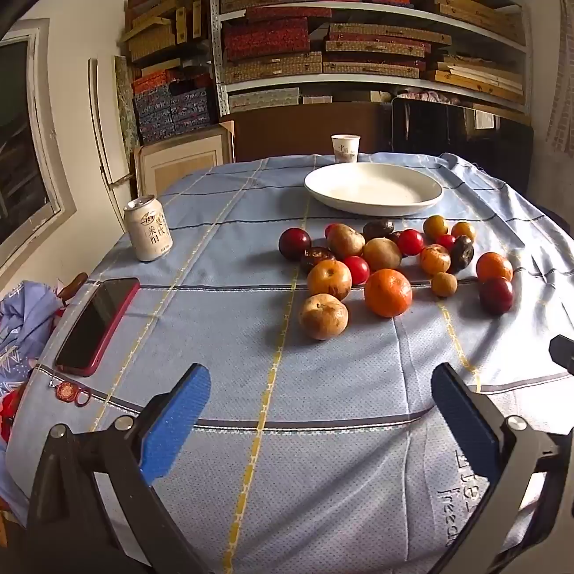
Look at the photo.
Would pulling the red phone to the right bring it closer to the centre of the photo? -> yes
If the rule is 'grab the red phone unless it is farther from the camera than the paper cup', should the red phone be grabbed? -> yes
If the tan apple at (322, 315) slid into the red phone, which way would the red phone get knocked from the camera's view, right or left? -> left
